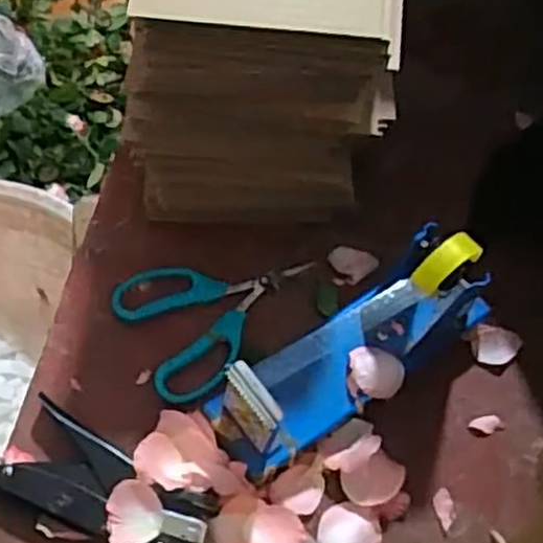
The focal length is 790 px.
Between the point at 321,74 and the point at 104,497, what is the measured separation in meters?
0.299

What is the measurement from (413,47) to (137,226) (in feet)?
1.005

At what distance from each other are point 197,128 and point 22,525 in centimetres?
29.1

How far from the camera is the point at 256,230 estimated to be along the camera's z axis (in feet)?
2.054

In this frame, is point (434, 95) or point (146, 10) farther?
point (434, 95)

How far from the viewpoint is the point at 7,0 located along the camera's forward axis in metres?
1.702

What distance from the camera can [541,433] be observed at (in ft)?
1.888

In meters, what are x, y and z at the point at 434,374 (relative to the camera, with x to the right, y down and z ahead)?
(0.113, 0.073, 0.585)

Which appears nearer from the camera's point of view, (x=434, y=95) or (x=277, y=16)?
(x=277, y=16)

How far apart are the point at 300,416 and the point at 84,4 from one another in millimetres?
1544

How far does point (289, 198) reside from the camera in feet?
1.950

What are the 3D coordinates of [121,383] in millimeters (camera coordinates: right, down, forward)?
(-109, 81, 565)

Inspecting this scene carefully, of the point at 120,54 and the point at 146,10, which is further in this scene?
the point at 120,54

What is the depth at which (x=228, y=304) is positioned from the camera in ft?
1.944

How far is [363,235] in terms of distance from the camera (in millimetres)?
650

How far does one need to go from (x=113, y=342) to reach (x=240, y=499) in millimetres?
150

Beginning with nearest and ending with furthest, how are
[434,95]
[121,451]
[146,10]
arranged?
[146,10], [121,451], [434,95]

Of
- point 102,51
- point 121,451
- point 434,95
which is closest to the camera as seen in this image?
point 121,451

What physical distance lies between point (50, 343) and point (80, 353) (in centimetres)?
2.3

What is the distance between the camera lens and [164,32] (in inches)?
17.71

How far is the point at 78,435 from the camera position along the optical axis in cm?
52.5

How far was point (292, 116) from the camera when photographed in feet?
1.698

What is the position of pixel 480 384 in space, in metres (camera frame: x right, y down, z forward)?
(0.145, 0.080, 0.588)
